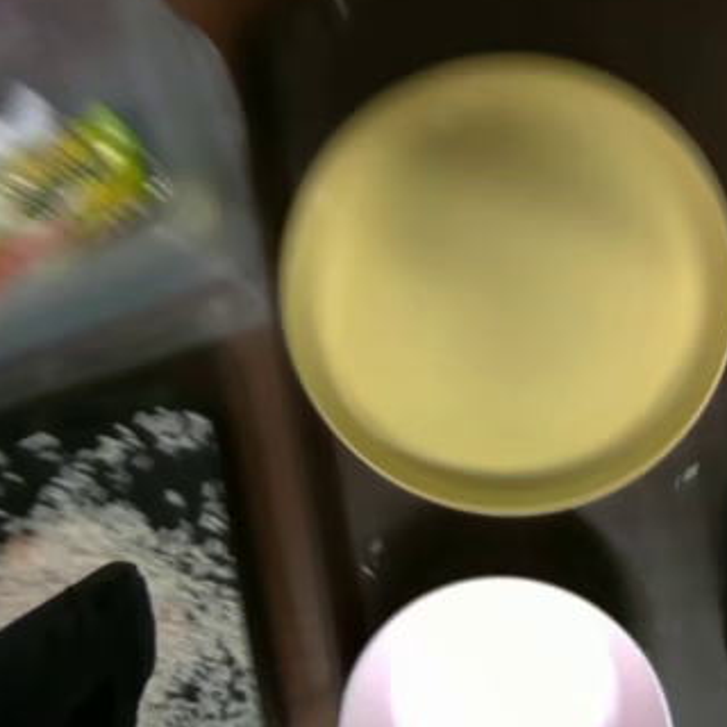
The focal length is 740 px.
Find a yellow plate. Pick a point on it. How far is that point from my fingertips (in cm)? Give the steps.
Where the fingertips would meet: pixel (424, 600), depth ≈ 9.5 cm
Yellow plate: pixel (510, 262), depth ≈ 31.7 cm
Ahead = object depth - fingertip depth = 31.7 - 9.5 = 22.2 cm
Right of the fingertips ≈ 3.4 cm
Down from the fingertips ≈ -6.7 cm
Distance = √(ahead² + right² + down²) = √(22.2² + 3.4² + (-6.7)²) = 23.4 cm
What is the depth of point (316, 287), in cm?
31.7
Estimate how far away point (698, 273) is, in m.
0.30
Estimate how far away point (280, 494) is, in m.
0.32
